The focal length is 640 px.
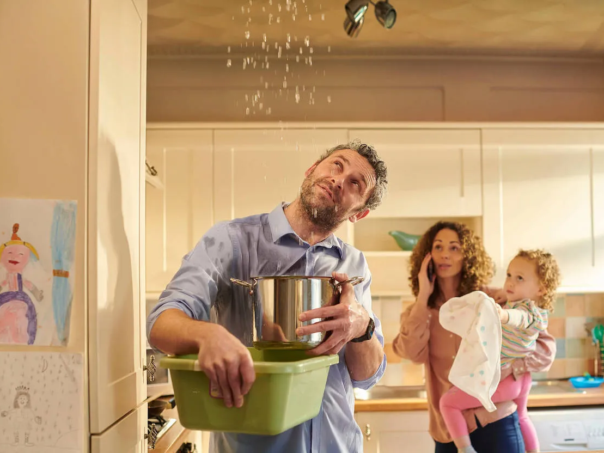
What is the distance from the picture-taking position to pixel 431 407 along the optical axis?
266 centimetres

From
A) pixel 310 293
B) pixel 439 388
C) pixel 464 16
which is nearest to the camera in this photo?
pixel 310 293

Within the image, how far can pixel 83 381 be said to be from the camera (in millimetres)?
1184

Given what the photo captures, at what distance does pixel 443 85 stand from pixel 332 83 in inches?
26.0

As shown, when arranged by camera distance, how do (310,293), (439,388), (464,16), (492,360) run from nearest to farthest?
(310,293), (492,360), (439,388), (464,16)

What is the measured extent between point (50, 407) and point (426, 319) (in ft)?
5.75

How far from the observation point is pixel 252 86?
375 cm

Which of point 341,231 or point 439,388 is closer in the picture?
point 439,388

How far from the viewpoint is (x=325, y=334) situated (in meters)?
1.30

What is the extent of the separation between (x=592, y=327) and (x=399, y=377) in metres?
1.20

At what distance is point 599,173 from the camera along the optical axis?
353 centimetres

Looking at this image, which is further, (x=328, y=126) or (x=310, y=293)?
(x=328, y=126)

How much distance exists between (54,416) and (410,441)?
7.55 ft

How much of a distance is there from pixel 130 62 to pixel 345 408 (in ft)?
3.21

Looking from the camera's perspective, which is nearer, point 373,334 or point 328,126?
point 373,334

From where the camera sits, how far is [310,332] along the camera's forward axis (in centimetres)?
124

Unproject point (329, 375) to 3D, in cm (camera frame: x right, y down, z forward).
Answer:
(7, 36, 155)

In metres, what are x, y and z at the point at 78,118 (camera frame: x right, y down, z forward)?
(-0.42, -0.20, 1.21)

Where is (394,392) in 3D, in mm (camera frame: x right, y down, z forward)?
(500, 896, 3466)

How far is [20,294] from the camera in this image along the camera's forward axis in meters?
1.19

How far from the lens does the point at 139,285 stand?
5.31 ft

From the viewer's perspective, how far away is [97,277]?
122cm

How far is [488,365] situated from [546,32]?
6.70ft
